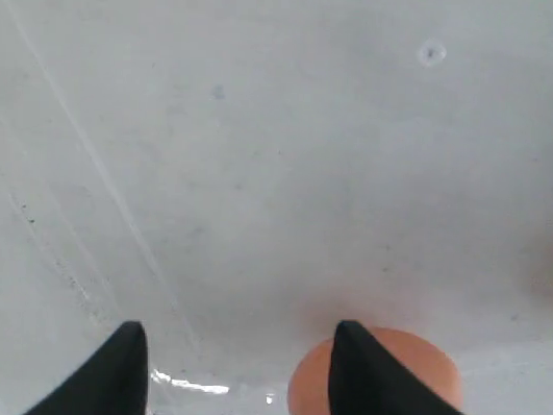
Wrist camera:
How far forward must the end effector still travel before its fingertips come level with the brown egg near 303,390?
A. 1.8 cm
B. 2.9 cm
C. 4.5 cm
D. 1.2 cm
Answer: C
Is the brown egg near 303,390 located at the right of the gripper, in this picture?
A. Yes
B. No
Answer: A
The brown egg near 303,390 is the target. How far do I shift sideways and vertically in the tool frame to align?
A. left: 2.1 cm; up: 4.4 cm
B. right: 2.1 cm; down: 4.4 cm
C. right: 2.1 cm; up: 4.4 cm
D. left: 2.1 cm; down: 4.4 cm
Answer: B
